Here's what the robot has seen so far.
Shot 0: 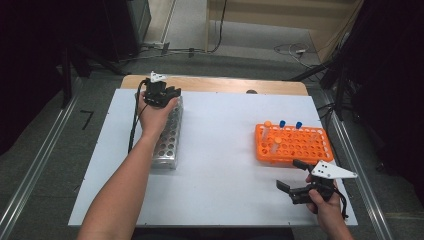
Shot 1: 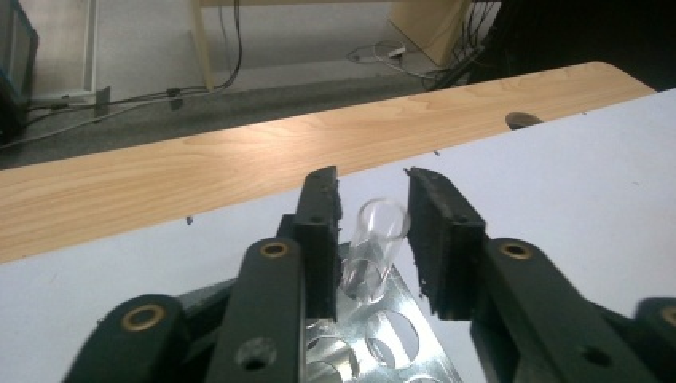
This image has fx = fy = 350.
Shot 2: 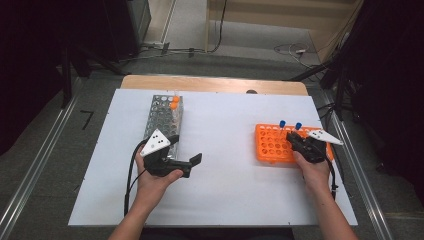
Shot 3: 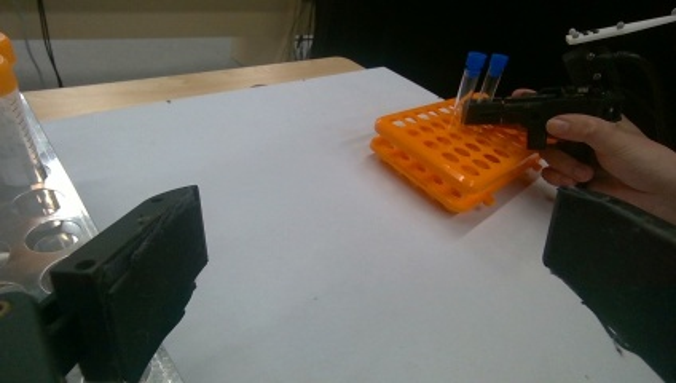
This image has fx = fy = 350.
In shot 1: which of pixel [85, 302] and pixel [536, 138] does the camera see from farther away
Pixel [536, 138]
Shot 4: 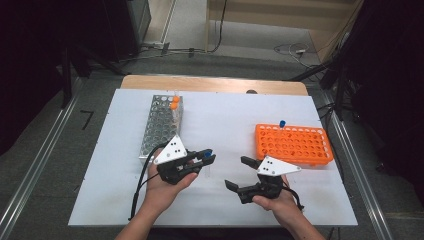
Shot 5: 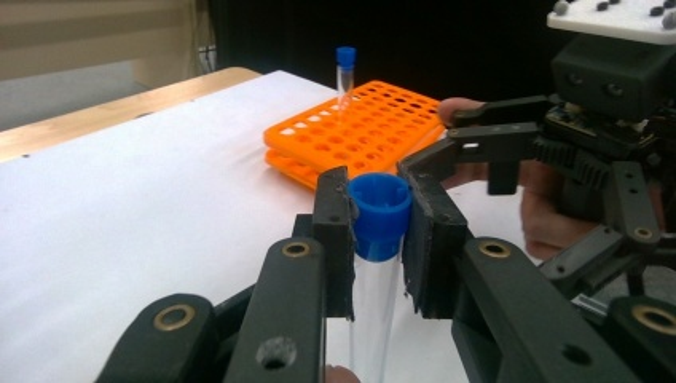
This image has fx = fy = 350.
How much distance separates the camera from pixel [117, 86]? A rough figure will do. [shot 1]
142 centimetres
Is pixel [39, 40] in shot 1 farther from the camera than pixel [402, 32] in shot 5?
Yep
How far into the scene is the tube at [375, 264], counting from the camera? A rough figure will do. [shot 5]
10 centimetres
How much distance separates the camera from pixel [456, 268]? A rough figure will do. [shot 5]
8 centimetres
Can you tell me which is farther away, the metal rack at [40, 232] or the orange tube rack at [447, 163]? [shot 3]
The orange tube rack
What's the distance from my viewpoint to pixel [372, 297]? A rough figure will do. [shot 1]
12 centimetres
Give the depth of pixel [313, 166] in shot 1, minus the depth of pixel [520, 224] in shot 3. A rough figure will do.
-6 centimetres
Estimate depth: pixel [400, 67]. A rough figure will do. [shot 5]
113 centimetres
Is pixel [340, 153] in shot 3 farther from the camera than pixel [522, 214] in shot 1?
Yep
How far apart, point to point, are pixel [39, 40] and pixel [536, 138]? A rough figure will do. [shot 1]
210 centimetres
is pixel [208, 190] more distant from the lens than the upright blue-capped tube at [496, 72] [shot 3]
Nope
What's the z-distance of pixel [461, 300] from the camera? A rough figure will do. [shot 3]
26 centimetres
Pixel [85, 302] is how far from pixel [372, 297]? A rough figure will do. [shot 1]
16 centimetres
